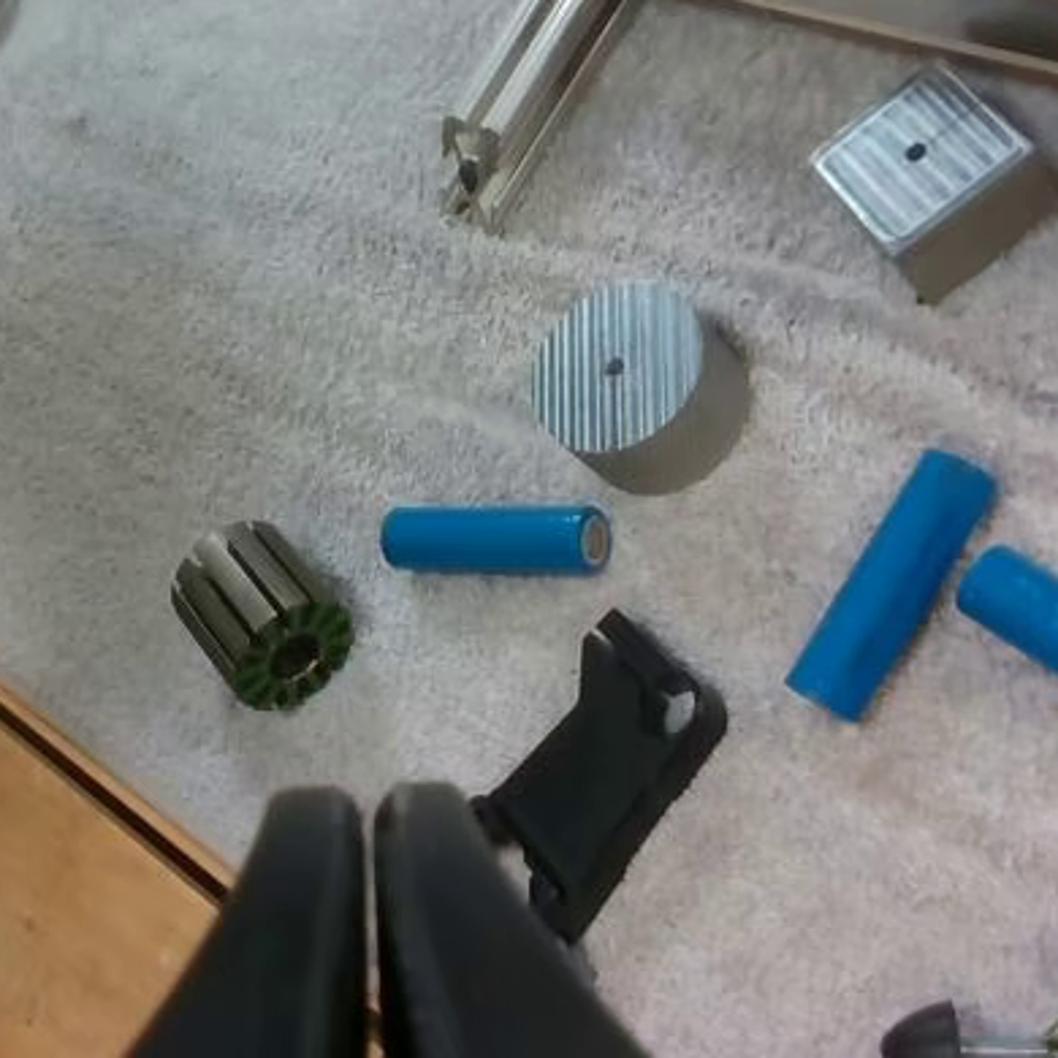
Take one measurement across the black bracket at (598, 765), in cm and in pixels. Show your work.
Actual size: about 6.1 cm
Endpoints: (529, 864), (673, 660)
Apparent size = sqrt((673 - 529)^2 + (864 - 660)^2) = 250 px
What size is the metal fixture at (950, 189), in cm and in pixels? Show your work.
Actual size: about 4.6 cm
Endpoints: (880, 105), (1002, 251)
Apparent size = sqrt((1002 - 880)^2 + (251 - 105)^2) = 190 px
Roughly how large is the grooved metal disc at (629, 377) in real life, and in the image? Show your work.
Actual size: about 5.5 cm
Endpoints: (566, 314), (714, 462)
Apparent size = sqrt((714 - 566)^2 + (462 - 314)^2) = 209 px
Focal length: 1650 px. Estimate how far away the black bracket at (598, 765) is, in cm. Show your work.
Distance from the camera = focal length * actual size / apparent size = 1650 * 6.1 / 250 = 40.3 cm
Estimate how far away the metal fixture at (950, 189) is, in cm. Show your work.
Distance from the camera = focal length * actual size / apparent size = 1650 * 4.6 / 190 = 39.9 cm
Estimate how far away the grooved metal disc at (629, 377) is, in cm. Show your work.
Distance from the camera = focal length * actual size / apparent size = 1650 * 5.5 / 209 = 43.4 cm
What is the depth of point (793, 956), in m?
0.374
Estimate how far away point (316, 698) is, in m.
0.484
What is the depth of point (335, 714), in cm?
47.8
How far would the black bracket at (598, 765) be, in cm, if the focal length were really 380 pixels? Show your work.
Distance from the camera = focal length * actual size / apparent size = 380 * 6.1 / 250 = 9.3 cm
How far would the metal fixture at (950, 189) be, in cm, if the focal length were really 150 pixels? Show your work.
Distance from the camera = focal length * actual size / apparent size = 150 * 4.6 / 190 = 3.6 cm
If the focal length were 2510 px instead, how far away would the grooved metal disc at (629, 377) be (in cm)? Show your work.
Distance from the camera = focal length * actual size / apparent size = 2510 * 5.5 / 209 = 66.1 cm
